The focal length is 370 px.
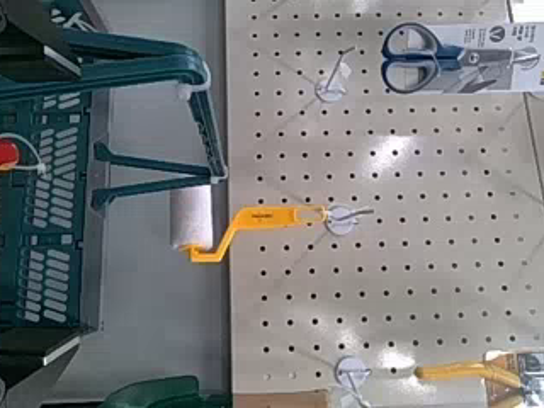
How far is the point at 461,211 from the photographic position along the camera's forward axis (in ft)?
1.54

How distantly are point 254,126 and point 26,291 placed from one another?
0.31 metres

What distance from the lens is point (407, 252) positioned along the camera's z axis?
1.488ft

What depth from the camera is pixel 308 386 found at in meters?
0.42

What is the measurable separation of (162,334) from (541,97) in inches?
23.00

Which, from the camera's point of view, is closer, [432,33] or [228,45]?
[432,33]

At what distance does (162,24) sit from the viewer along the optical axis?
1.744 ft

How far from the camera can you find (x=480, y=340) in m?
0.44

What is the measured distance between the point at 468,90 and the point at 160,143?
0.38 m

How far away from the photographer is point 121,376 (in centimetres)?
42.7

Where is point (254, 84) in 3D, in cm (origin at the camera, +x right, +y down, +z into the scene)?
(-2.4, -15.9, 48.9)

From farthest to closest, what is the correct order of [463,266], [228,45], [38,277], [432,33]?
[228,45] > [463,266] > [432,33] > [38,277]

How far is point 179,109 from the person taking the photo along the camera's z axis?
0.51m

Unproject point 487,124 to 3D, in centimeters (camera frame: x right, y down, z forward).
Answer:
(28.2, -10.4, 49.5)

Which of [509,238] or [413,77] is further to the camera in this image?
[509,238]

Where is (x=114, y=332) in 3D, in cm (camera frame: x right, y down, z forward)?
(-19.4, 15.9, 44.2)

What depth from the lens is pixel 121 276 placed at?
0.46 meters

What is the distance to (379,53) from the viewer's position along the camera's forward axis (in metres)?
0.51

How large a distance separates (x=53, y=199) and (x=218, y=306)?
0.23 metres

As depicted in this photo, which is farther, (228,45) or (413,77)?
(228,45)

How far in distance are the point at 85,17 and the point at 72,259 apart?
222 millimetres

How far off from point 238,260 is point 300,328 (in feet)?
0.35

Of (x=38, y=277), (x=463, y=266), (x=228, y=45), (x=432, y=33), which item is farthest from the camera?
(x=228, y=45)
